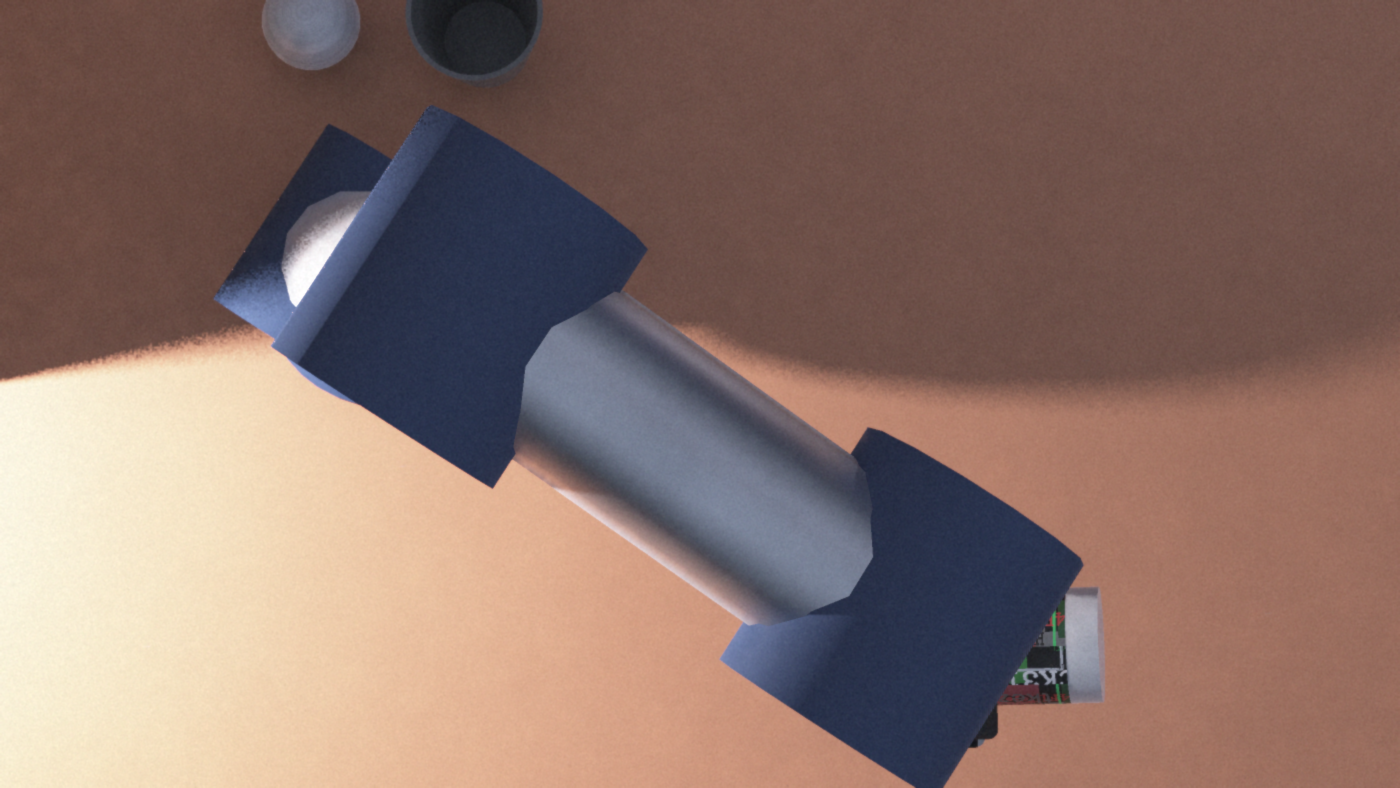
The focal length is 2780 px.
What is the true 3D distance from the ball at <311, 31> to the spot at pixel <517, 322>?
Around 2.0 feet
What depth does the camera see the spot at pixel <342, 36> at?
Around 5.3 feet
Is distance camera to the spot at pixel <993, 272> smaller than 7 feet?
Yes
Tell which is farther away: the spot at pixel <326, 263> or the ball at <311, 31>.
The ball at <311, 31>
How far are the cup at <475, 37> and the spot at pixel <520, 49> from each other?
Around 0.1 feet
